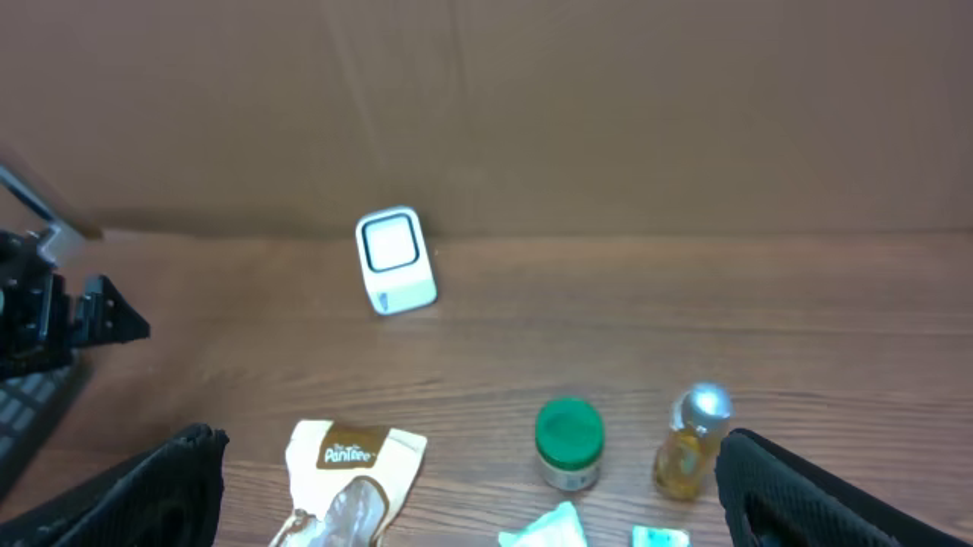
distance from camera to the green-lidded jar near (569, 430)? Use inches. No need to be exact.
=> 18 inches
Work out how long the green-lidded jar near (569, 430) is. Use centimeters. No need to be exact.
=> 9 centimeters
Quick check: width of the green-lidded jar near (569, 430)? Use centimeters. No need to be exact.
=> 6 centimeters
